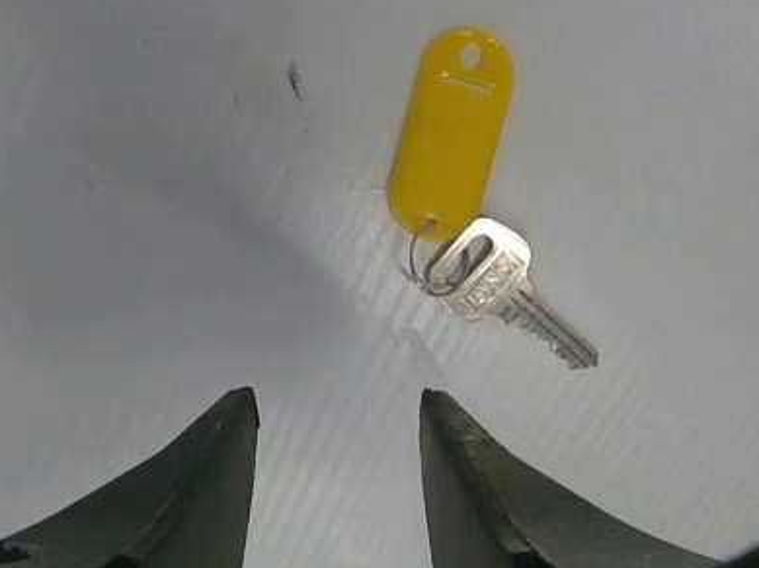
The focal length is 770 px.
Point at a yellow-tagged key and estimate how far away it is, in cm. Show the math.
Pixel: (463, 90)
Edge pixels: (425, 236), (478, 30)
Apparent span = sqrt((478 - 425)^2 + (236 - 30)^2) = 213 px
True span: about 4.8 cm
Depth = focal length * true span / apparent span = 770 * 4.8 / 213 = 17.4 cm
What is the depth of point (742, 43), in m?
0.185
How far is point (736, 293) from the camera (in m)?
0.202
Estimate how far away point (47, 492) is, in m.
0.183
